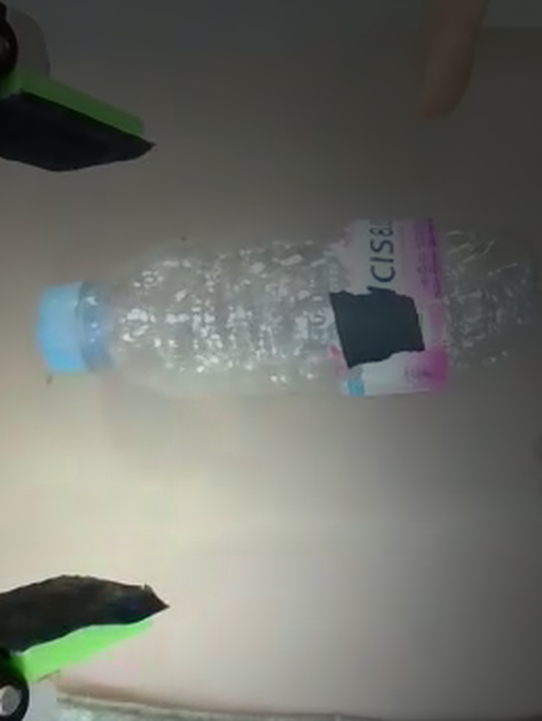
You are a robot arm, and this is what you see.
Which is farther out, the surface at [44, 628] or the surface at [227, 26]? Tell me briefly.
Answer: The farther one is the surface at [227, 26].
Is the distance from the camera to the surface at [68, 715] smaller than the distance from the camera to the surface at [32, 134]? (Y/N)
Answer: N
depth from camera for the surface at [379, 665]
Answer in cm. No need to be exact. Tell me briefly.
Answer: Looks like 26 centimetres.
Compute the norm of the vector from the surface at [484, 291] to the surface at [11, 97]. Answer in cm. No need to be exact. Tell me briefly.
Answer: ~16 centimetres
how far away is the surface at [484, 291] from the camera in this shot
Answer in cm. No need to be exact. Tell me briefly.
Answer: Close to 22 centimetres.
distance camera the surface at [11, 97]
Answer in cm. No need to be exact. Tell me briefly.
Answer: Roughly 10 centimetres from the viewpoint.
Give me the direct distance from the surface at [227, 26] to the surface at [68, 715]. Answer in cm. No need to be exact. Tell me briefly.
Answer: Approximately 132 centimetres.
